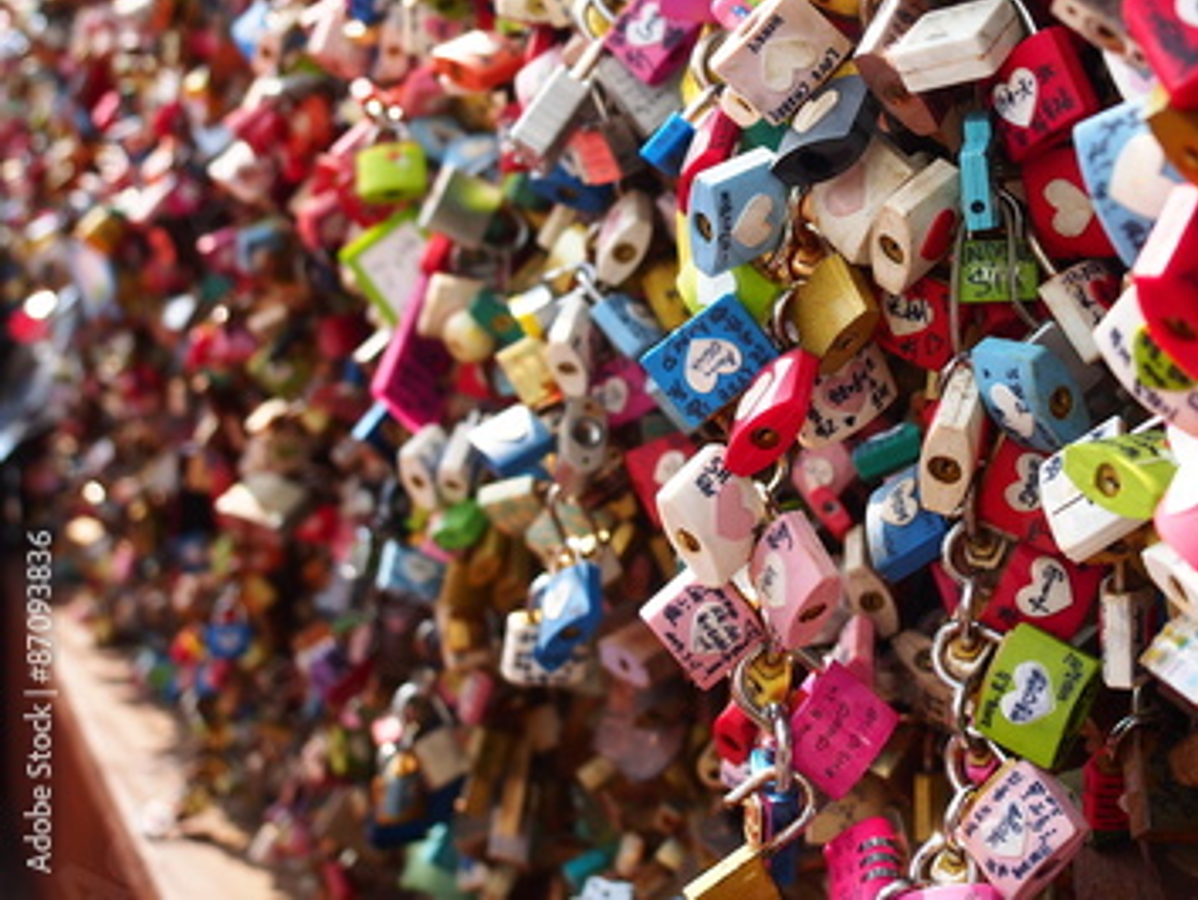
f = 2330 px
Looking through the camera, the blue padlock located at 1125,174 is about 600 millimeters away.
